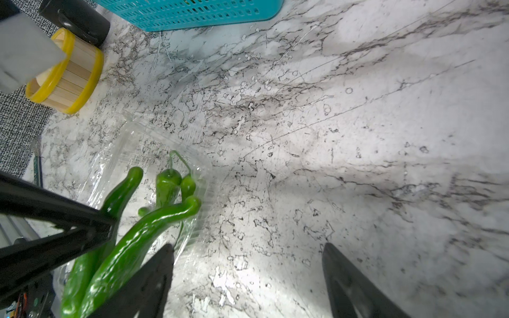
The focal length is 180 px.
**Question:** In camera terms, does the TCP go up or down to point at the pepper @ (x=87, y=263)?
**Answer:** down

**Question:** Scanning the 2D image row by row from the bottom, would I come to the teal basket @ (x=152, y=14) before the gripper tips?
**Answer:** no

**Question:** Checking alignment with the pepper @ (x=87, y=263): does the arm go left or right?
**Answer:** left

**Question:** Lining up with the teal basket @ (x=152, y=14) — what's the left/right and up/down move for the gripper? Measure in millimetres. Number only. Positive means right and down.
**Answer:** -149, -144

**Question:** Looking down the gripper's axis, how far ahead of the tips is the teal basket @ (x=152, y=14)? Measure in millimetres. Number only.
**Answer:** 271

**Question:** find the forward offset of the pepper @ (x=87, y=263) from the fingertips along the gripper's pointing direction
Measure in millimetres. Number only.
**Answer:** 10

